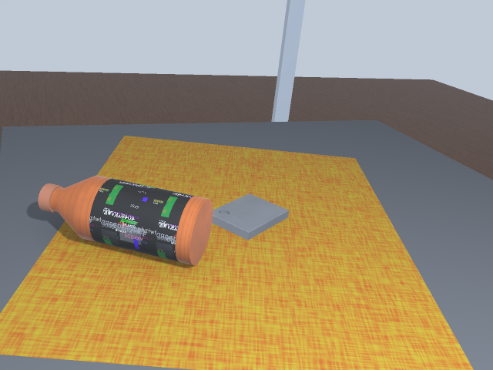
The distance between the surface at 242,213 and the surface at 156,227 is 150 mm.
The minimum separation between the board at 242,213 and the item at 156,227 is 44 mm.
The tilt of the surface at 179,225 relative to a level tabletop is 57°.
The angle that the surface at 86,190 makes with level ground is 32°.
